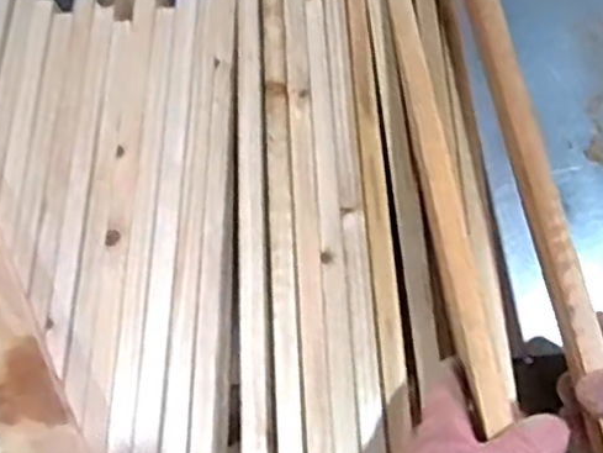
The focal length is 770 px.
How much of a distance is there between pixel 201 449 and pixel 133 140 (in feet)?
0.841

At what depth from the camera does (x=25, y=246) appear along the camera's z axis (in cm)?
61.9

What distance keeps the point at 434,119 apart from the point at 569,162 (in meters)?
0.159

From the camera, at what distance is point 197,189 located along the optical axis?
0.626m

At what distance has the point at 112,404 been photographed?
0.573 m

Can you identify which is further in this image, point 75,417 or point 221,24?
point 221,24

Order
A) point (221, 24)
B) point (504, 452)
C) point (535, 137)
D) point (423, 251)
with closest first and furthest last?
point (504, 452) < point (535, 137) < point (423, 251) < point (221, 24)

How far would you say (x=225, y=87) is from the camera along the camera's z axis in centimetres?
65.5

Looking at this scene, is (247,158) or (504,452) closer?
(504,452)

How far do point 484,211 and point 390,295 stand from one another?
0.106 m

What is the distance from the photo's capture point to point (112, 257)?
0.615 meters

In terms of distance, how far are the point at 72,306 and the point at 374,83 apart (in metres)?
0.298

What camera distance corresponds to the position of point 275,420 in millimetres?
562

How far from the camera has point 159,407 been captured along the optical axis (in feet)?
1.887

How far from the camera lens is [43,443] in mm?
554

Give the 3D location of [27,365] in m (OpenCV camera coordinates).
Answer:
(-0.197, 0.101, 0.579)

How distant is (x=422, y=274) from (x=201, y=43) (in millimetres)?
278

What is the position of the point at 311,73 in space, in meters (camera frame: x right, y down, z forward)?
(0.009, -0.129, 0.653)

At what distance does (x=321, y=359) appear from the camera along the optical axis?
56.9 centimetres

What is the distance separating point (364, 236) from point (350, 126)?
9.7 centimetres

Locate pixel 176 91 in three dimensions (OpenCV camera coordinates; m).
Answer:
(-0.104, -0.113, 0.661)

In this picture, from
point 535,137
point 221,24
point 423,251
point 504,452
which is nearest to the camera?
point 504,452
